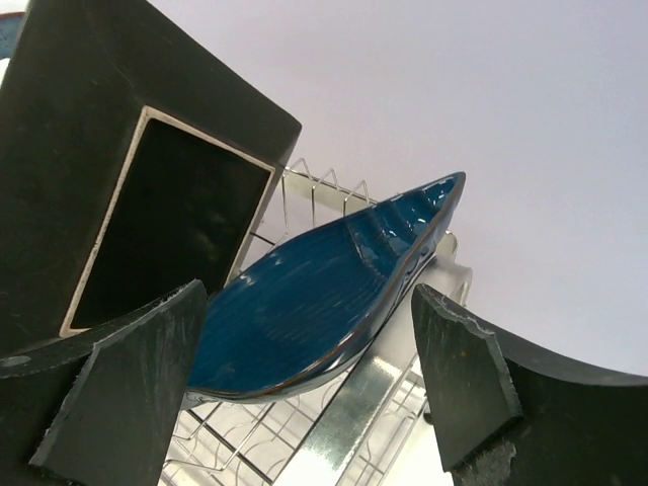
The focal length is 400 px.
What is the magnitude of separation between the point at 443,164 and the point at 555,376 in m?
0.36

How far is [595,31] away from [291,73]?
11.36 inches

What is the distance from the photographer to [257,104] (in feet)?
0.87

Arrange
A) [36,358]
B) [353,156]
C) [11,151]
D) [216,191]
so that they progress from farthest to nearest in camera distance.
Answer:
[353,156] > [216,191] > [11,151] > [36,358]

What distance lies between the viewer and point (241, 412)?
1.788ft

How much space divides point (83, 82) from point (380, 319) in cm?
16.1

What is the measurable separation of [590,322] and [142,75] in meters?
0.45

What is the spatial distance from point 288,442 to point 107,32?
47.9 centimetres

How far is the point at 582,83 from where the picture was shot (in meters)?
0.28

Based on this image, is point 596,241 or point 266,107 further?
point 596,241

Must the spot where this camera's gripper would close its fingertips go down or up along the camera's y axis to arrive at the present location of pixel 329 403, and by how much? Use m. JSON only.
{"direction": "down", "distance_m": 0.047}

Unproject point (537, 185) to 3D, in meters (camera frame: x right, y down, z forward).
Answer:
(0.191, -0.057, 0.354)

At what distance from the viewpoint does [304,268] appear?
26.1 centimetres

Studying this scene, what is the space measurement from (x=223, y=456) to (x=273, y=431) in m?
0.09

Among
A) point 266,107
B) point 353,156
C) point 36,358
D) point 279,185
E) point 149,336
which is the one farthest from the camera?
point 353,156

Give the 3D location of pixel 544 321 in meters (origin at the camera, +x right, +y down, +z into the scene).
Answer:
(0.247, 0.081, 0.441)

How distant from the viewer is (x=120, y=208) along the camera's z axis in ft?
0.62

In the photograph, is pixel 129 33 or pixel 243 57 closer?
pixel 129 33

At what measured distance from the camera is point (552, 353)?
0.279ft

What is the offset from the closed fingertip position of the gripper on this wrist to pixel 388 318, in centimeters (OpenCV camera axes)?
(3.7, 1.6, 3.9)

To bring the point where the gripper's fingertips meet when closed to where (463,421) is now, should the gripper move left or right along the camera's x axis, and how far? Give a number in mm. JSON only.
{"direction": "right", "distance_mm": 40}

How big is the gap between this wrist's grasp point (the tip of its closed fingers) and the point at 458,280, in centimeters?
9.4

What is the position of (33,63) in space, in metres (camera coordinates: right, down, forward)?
(-0.112, -0.072, 0.151)

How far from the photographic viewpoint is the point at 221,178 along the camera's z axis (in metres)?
0.24

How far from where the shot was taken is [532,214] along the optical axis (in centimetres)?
37.2

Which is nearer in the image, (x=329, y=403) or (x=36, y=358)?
(x=36, y=358)

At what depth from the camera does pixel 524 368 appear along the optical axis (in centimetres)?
7.1
